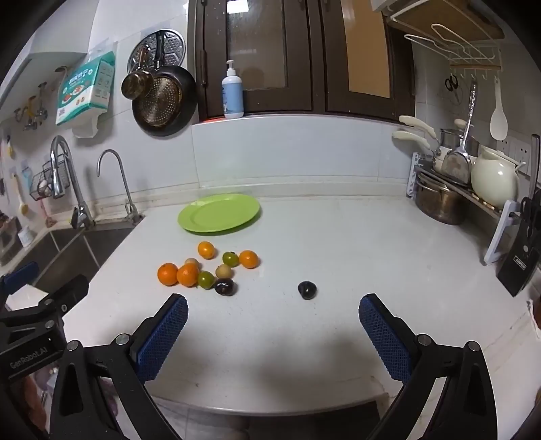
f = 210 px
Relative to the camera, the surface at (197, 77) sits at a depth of 0.480 metres.
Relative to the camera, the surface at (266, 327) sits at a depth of 0.257 metres.
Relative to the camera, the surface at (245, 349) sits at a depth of 0.228 metres.
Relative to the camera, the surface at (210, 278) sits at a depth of 0.313 metres.
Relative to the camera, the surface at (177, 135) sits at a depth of 0.533 metres.
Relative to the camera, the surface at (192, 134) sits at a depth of 0.536 metres.
